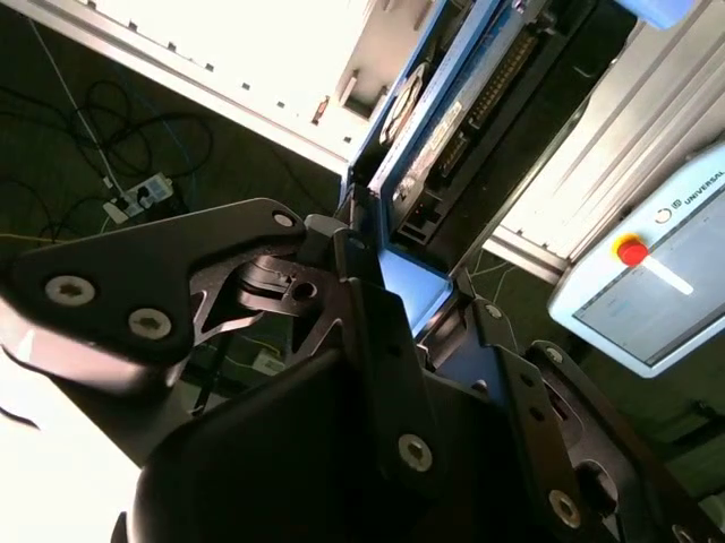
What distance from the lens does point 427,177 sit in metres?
0.128

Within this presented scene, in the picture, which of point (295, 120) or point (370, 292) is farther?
point (295, 120)

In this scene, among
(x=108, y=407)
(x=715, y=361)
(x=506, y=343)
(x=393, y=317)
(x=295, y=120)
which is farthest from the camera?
(x=715, y=361)

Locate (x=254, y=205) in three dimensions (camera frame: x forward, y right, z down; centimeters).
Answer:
(10.9, -2.6, -1.6)

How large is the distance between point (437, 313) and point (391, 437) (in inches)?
2.84

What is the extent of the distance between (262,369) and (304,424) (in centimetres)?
176.5

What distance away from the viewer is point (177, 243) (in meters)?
0.085

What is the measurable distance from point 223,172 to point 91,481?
1.401 meters

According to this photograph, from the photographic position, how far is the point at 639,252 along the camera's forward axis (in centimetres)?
50.2

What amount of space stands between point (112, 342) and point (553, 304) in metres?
0.578

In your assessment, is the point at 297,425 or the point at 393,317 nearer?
the point at 297,425

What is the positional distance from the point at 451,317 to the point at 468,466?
0.061 meters

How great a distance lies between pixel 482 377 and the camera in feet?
0.340

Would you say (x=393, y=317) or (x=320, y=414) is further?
(x=393, y=317)

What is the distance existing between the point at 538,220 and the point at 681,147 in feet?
0.551

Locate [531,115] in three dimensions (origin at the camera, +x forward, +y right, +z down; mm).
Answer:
(114, 44, -39)

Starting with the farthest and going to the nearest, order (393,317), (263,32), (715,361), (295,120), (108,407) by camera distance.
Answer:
(715,361)
(295,120)
(263,32)
(393,317)
(108,407)

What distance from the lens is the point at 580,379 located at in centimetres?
11.7

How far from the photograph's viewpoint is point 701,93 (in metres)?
0.465

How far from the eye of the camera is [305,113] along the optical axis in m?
0.481

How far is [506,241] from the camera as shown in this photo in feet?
1.827

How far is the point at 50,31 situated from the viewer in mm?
1185

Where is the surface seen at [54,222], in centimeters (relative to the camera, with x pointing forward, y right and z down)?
(144.9, -99.9, -15.3)
